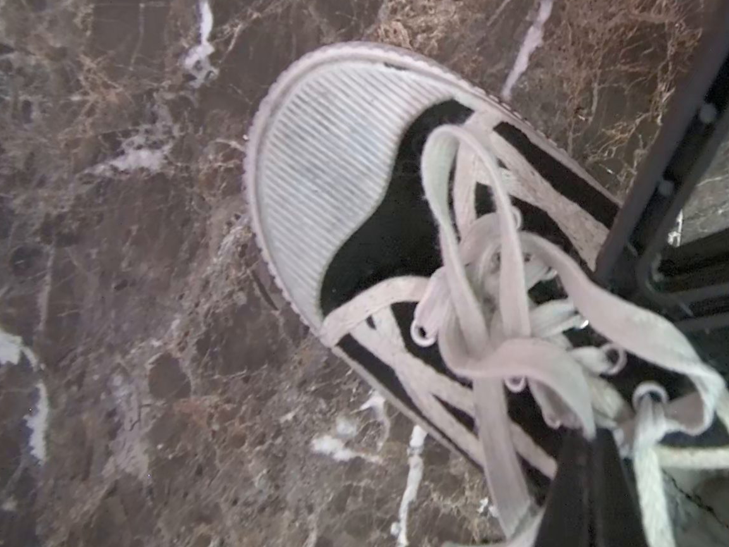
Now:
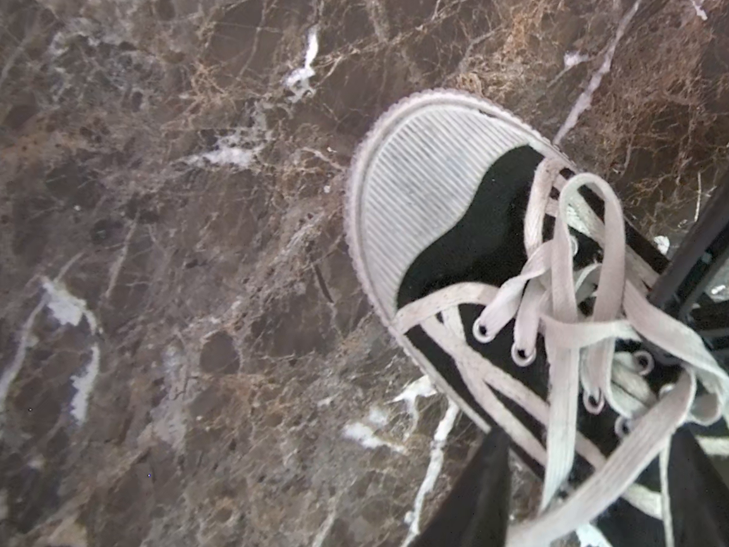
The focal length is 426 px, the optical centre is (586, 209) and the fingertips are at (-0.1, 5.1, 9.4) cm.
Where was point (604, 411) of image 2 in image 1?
[566, 423]
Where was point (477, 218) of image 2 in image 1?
[402, 198]
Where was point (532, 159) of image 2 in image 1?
[456, 116]
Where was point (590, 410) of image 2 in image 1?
[549, 425]
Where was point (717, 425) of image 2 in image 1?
[711, 432]
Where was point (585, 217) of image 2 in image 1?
[527, 181]
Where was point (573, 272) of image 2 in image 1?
[520, 251]
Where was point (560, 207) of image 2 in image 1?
[494, 172]
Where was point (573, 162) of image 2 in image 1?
[518, 113]
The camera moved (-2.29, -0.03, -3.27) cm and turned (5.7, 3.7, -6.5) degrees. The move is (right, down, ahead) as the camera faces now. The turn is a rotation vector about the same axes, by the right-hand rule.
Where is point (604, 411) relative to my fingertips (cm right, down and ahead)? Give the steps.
Same point in image 1: (566, 423)
Lens distortion: small
With the camera's turn undone = (566, 423) rotated by (-5.7, -3.7, 6.5) degrees = (508, 475)
Disparity in x = 508 - 604 = -96 px
Pixels from centre = 508 - 586 = -78 px
Depth = (focal length * move right - pixels from centre * move ahead) / disparity = (426 * (-2.29) - (-78) * (-3.27)) / (-96) = (-975.54 - 255.06) / (-96) = -1230.6 / (-96) = 12.8 cm
Right of the camera: about 0.6 cm
Down from the camera: about 5.7 cm
Offset = (right, down, depth) - fingertips = (0.6, 5.7, 12.8) - (-0.1, 5.1, 9.4) = (0.7, 0.6, 3.4) cm
Would closing now pinch that exact spot? no
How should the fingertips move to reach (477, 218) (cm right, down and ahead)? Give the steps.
Same point in image 1: (402, 198)
Lens distortion: small
With the camera's turn undone = (402, 198) rotated by (-5.7, -3.7, 6.5) degrees = (369, 218)
Disparity in x = 369 - 477 = -108 px
Pixels from centre = 369 - 586 = -217 px
Depth = (focal length * move right - pixels from centre * move ahead) / disparity = (426 * (-2.29) - (-217) * (-3.27)) / (-108) = (-975.54 - 709.59) / (-108) = -1685.13 / (-108) = 15.6 cm
Right of the camera = (x - centre x) * depth / focal length = (477 - 586) * 15.6 / 426 = -4.0 cm
Down from the camera = (y - centre y) * depth / focal length = (218 - 209) * 15.6 / 426 = 0.3 cm
Offset = (right, down, depth) - fingertips = (-4.0, 0.3, 15.6) - (-0.1, 5.1, 9.4) = (-3.9, -4.8, 6.2) cm
Would closing now pinch that exact spot? no
